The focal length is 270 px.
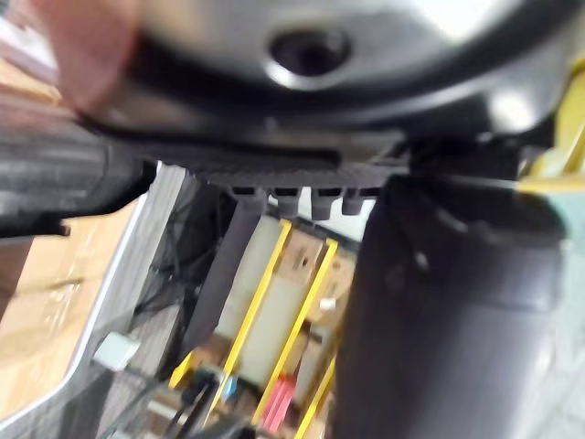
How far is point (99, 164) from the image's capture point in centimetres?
36.0

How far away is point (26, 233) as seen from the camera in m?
0.297

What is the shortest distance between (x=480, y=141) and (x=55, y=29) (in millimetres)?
66

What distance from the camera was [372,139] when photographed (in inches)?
1.85

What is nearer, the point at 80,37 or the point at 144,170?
the point at 80,37

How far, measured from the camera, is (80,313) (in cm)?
47.8

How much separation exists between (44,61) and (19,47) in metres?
0.029

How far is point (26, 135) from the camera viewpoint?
270 mm

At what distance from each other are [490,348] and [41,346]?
597 millimetres

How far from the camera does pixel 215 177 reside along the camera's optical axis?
7.2cm

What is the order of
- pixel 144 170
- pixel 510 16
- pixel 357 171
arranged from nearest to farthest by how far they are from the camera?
pixel 510 16 → pixel 357 171 → pixel 144 170

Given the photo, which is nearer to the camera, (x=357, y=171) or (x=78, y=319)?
(x=357, y=171)

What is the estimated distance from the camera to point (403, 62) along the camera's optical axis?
37 millimetres

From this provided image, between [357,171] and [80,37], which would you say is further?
[357,171]

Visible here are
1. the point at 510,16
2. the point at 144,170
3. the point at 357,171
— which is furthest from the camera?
the point at 144,170

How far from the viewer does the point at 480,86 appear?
0.039 meters

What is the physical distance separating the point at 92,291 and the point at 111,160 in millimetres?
250

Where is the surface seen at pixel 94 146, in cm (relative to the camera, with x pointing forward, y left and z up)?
(34.5, 26.5, 11.7)

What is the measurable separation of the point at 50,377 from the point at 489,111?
2.242ft

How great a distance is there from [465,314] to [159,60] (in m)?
0.057

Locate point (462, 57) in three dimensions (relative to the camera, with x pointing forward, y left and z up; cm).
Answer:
(3.6, -2.0, 2.4)

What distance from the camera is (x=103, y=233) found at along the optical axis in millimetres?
446

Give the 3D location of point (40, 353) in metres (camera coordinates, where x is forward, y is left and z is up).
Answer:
(0.429, 0.414, -0.175)
